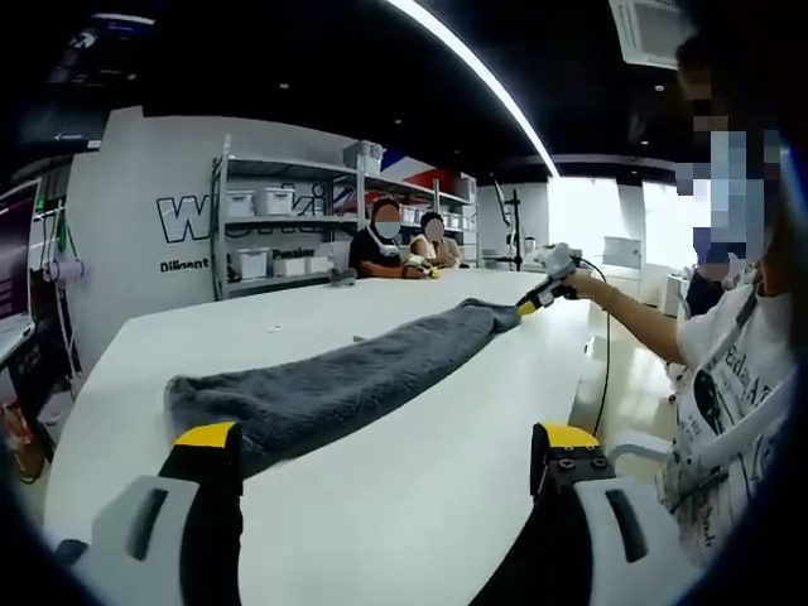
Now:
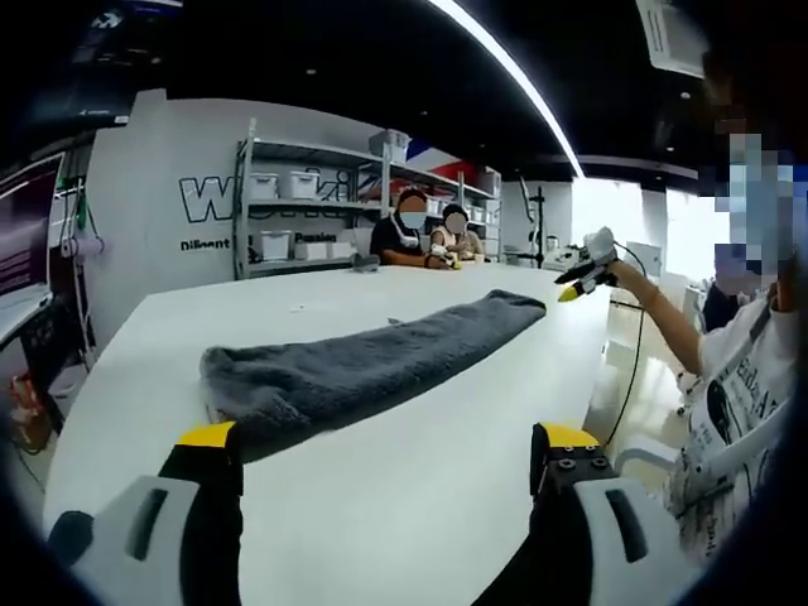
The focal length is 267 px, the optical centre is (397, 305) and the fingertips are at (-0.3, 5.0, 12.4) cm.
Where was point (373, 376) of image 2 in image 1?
[330, 401]
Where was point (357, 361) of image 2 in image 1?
[318, 385]
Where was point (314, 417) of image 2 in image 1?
[270, 446]
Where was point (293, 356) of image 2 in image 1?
[252, 383]
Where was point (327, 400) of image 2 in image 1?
[281, 429]
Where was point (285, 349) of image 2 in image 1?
[246, 375]
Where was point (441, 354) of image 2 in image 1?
[402, 373]
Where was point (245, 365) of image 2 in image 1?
[207, 394]
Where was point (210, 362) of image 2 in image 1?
[174, 393]
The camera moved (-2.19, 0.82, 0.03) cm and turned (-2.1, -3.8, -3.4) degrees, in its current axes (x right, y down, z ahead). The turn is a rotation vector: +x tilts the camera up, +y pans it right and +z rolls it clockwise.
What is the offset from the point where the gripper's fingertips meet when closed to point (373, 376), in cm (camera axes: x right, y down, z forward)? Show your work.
In image 1: (330, 401)
Lens distortion: too large to triangulate
Depth ≈ 25.9 cm
Right of the camera ≈ -2.5 cm
Down from the camera ≈ 7.1 cm
From the fingertips = (right, down, depth) − fingertips = (-2.5, 7.1, 25.9) − (-0.3, 5.0, 12.4) = (-2.2, 2.1, 13.5) cm
If I closed now, would that point be between the fingertips? no
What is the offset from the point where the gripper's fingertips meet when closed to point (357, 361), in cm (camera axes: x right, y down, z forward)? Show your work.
In image 1: (318, 385)
Lens distortion: too large to triangulate
Depth ≈ 30.7 cm
Right of the camera ≈ -4.7 cm
Down from the camera ≈ 6.6 cm
From the fingertips = (right, down, depth) − fingertips = (-4.7, 6.6, 30.7) − (-0.3, 5.0, 12.4) = (-4.4, 1.6, 18.3) cm
If I closed now, would that point be between the fingertips? no
